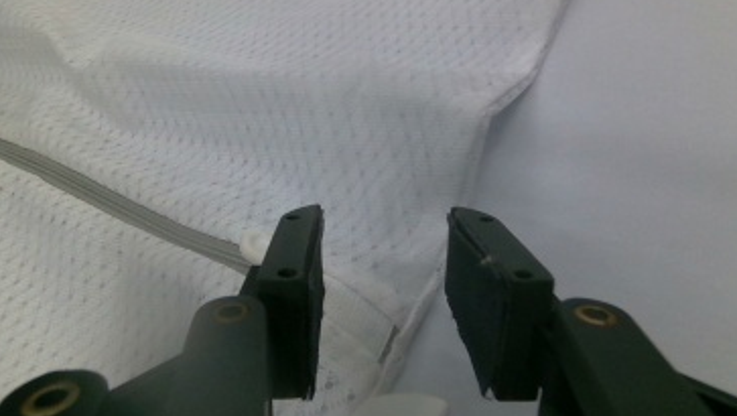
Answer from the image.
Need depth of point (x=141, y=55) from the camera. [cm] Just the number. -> 21.0
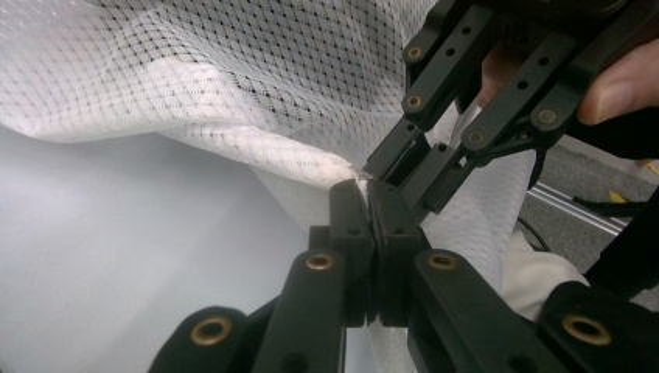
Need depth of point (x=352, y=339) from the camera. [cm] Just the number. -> 16.9
